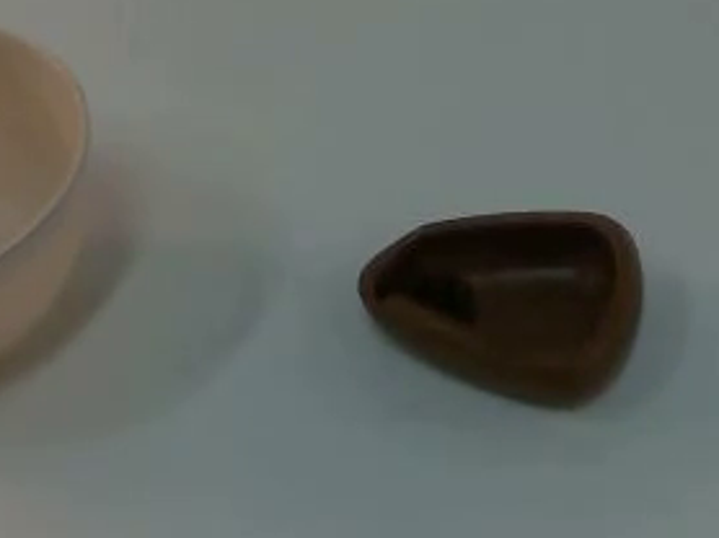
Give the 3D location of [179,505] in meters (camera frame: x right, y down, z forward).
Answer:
(-0.056, 0.074, 0.492)

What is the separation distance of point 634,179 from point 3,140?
0.229 metres

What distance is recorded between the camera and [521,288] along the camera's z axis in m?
0.534

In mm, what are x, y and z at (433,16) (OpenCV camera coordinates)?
(31, -104, 665)

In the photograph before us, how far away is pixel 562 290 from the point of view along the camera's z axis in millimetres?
529

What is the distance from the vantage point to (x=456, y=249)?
536 millimetres

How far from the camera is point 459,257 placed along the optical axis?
53.7 centimetres

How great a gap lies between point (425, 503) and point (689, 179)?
0.174 m

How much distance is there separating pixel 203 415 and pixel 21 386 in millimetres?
65

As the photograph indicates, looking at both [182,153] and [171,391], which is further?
[182,153]

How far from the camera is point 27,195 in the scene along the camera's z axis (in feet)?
1.904

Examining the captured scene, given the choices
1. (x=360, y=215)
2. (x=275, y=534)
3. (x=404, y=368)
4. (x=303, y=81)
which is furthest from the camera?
(x=303, y=81)

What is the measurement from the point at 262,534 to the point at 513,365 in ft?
0.314

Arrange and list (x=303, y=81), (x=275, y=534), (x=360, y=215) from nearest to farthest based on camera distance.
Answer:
1. (x=275, y=534)
2. (x=360, y=215)
3. (x=303, y=81)

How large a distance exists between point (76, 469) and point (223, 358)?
0.063 m

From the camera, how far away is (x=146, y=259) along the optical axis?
1.886 ft

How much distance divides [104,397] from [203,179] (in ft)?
0.363

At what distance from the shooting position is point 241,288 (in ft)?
1.835

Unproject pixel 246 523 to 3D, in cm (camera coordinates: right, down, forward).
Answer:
(-3.5, 7.9, 48.5)

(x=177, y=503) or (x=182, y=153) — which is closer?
(x=177, y=503)

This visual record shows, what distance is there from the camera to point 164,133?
0.625 m

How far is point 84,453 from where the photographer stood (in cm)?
51.2
